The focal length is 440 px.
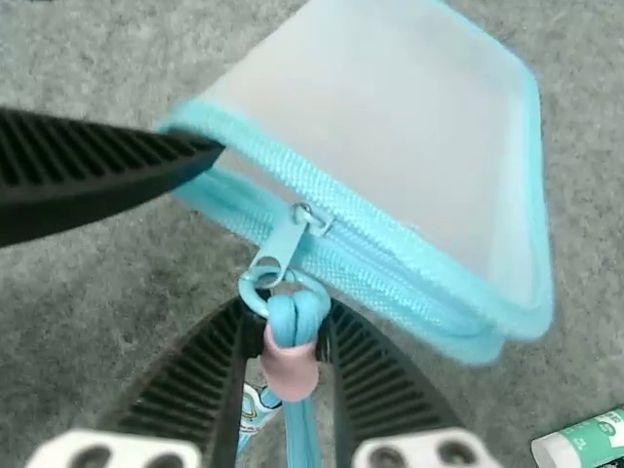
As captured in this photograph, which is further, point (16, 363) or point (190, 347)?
point (16, 363)

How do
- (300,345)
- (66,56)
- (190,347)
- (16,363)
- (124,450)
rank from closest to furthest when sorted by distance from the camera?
(124,450) < (190,347) < (300,345) < (16,363) < (66,56)

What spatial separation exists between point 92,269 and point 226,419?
0.160 metres

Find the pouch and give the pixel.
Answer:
[390, 127]

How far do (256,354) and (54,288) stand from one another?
0.479ft

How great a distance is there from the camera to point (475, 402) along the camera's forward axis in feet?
0.719

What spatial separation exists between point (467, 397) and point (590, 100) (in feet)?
0.637

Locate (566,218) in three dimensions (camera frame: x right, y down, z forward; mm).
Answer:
(138, -9, 249)

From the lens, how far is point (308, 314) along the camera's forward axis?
0.117 meters

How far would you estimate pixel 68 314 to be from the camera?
0.689 feet

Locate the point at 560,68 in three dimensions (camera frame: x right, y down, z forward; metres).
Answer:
(0.149, -0.103, 0.274)

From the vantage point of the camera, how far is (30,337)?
0.675ft

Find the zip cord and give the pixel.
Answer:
(291,342)

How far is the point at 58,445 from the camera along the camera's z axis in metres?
0.070

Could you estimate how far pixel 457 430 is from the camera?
0.258ft

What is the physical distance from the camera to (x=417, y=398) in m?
0.089

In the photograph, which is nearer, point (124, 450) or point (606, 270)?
point (124, 450)

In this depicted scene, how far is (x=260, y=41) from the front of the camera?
25.6cm

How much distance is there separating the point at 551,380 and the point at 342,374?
17.6 cm
